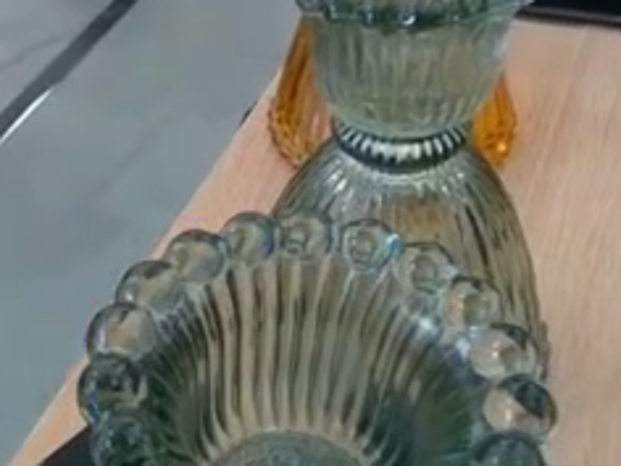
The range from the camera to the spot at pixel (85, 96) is 198.8 cm.
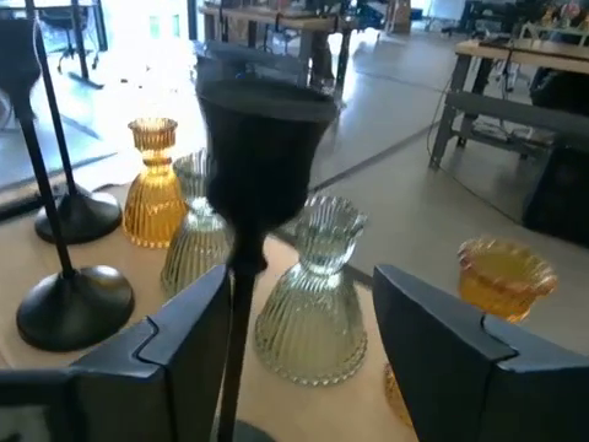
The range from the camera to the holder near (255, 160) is 8.7 cm.
